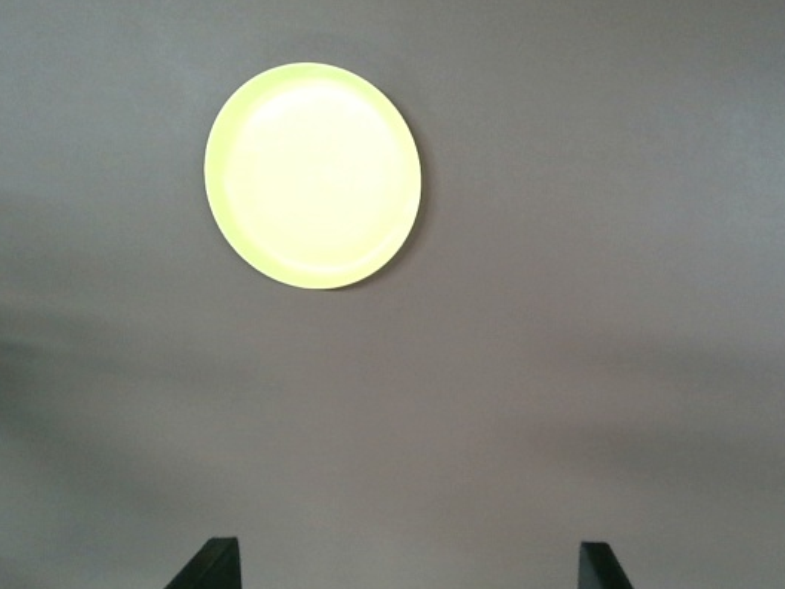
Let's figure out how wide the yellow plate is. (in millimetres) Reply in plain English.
The yellow plate has a width of 186 millimetres.
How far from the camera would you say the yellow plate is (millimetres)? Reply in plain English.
The yellow plate lies at roughly 501 millimetres from the camera.
